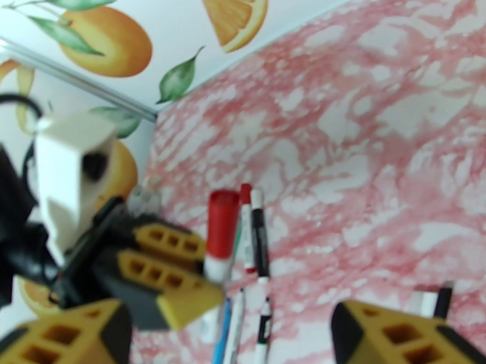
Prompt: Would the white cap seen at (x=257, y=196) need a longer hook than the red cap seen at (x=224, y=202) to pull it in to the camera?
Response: yes

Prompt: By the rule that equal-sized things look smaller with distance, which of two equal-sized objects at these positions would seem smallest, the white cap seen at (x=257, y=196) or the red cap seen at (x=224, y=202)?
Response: the white cap

